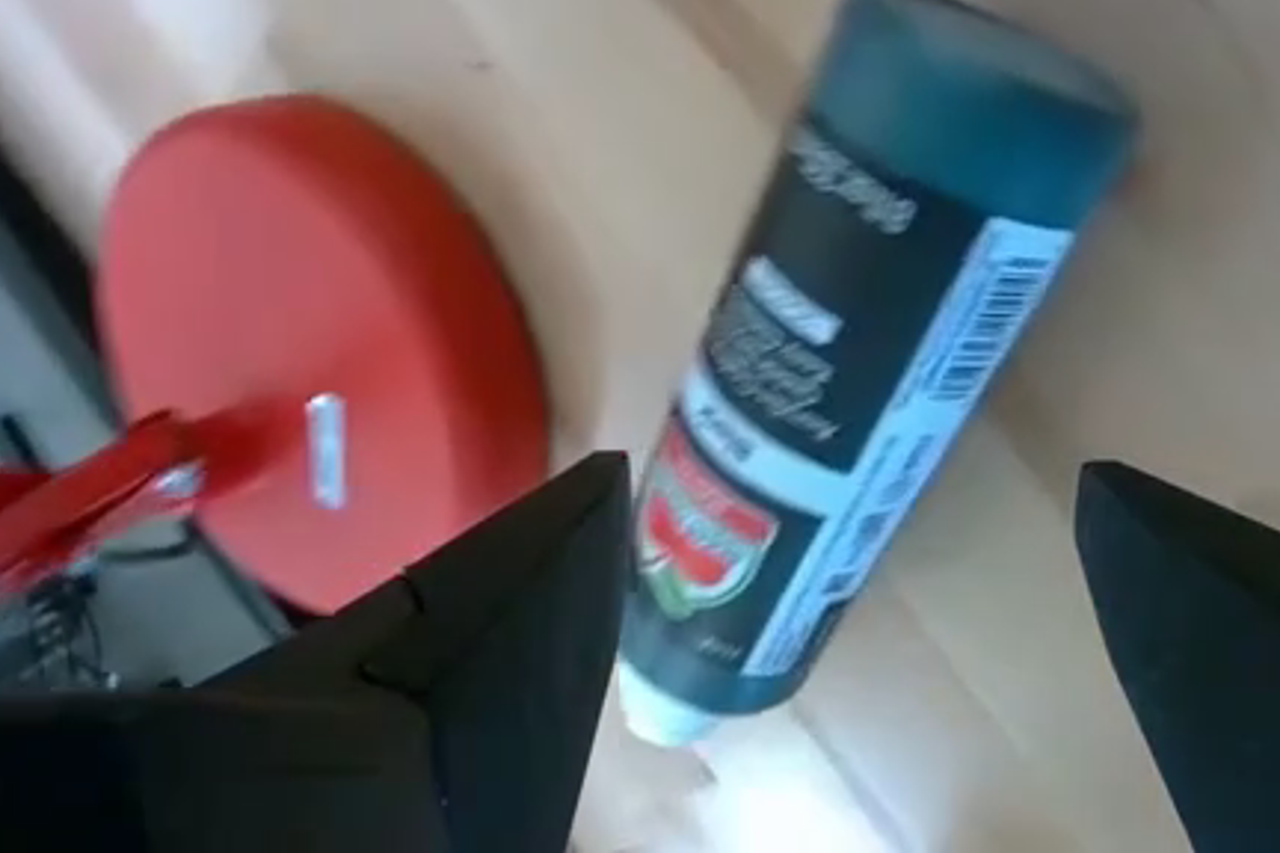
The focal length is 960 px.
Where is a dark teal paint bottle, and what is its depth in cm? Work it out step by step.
Pixel: (848, 350)
Edges: (706, 329), (955, 433)
Size in the image = √((955 - 706)² + (433 - 329)²) = 270 px
Real size ≈ 4.5 cm
Depth = focal length × real size / size in the image = 960 × 4.5 / 270 = 16.0 cm
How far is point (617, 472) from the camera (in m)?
0.102
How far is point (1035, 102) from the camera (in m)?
0.129
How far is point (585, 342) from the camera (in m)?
0.232
